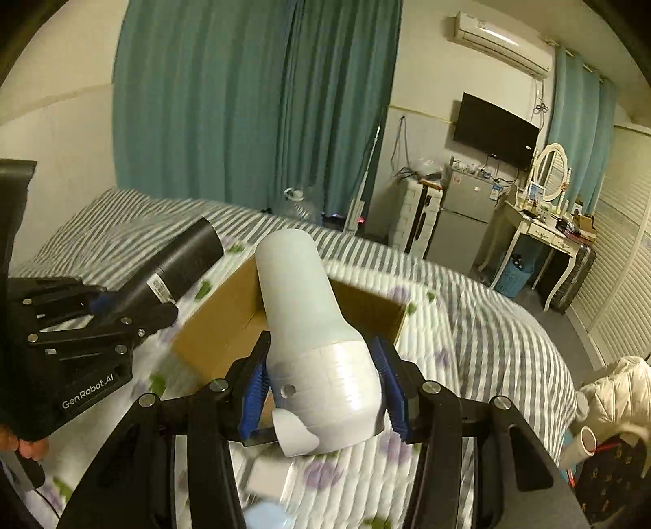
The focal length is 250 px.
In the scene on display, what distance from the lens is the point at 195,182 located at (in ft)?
4.165

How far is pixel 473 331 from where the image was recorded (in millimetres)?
369

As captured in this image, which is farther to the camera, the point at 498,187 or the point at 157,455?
the point at 498,187

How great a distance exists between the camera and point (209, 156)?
4.196 ft

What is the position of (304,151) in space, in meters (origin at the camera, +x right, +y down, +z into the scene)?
(-0.187, -1.092, 2.072)

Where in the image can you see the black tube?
(178, 265)

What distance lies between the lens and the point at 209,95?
105.7 cm

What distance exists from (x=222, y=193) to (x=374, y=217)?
1.305 metres

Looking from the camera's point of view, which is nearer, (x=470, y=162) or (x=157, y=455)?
(x=157, y=455)

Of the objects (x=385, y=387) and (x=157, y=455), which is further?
(x=385, y=387)

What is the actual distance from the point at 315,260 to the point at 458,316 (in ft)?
1.300

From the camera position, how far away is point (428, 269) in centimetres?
55.1

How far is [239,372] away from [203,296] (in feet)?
1.247

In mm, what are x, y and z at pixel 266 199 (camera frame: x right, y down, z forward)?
(-541, -681, 2209)

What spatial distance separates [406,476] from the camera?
0.688ft

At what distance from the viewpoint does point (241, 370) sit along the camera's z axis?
0.085 meters

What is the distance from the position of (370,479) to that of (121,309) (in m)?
0.300

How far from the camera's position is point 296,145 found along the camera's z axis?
206.5 cm
